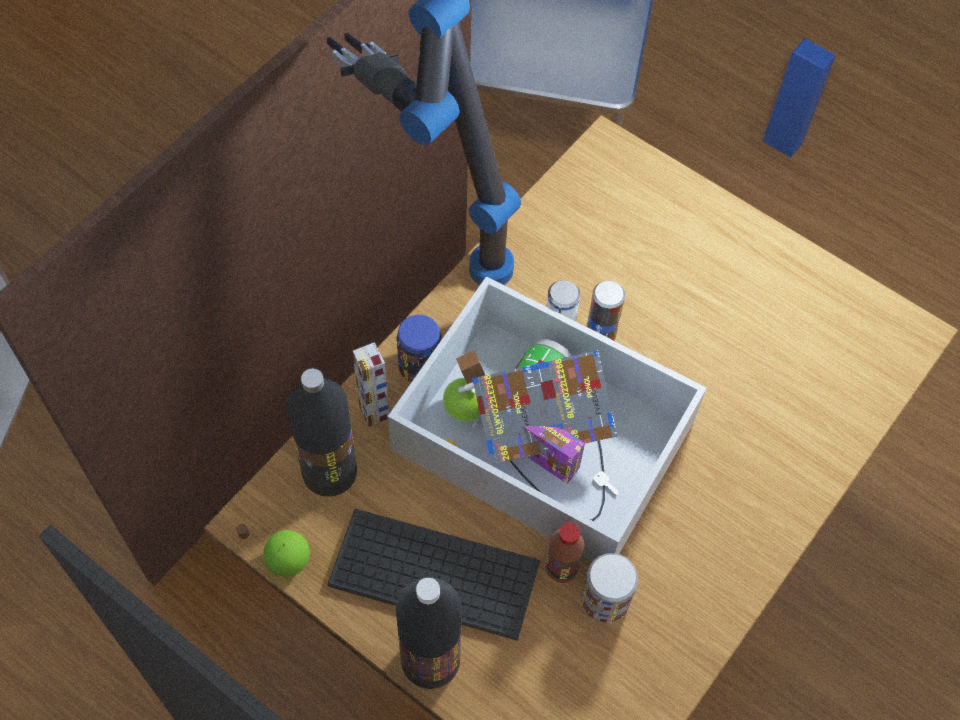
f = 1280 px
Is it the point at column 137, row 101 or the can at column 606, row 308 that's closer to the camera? The can at column 606, row 308.
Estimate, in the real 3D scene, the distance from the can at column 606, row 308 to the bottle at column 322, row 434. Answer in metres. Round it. 0.5 m.
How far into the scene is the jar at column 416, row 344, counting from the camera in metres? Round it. 2.0 m.
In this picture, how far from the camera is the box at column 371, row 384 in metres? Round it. 2.0 m.
